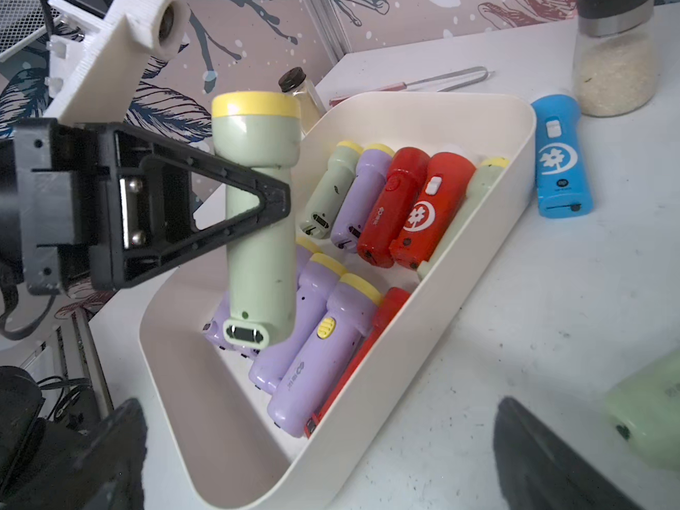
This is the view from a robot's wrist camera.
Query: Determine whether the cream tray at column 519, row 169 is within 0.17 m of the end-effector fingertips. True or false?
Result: False
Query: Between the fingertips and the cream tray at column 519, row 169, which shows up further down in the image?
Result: The fingertips
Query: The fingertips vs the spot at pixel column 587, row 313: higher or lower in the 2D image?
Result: Lower
